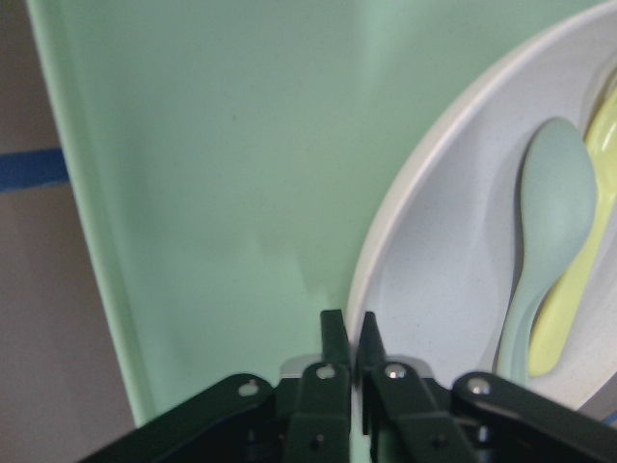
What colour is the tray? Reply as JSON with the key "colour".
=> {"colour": "light green"}
How far off is the spot at (195, 269) from whoever took this picture? (in cm) Just the number.
=> 16.7
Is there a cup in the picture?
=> No, there is no cup in view.
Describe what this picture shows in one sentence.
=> A black gripper is at the rim of a white dish holding a grey-green spoon and a yellow utensil, over a light green tray.
Which one is farther, camera-wise: the spot @ (557, 333) or the spot at (558, 145)?
=> spot @ (557, 333)
How far apart are the spot @ (557, 333) and the spot at (20, 279) in real space, point to point? (in cm) Just the number.
=> 26.4
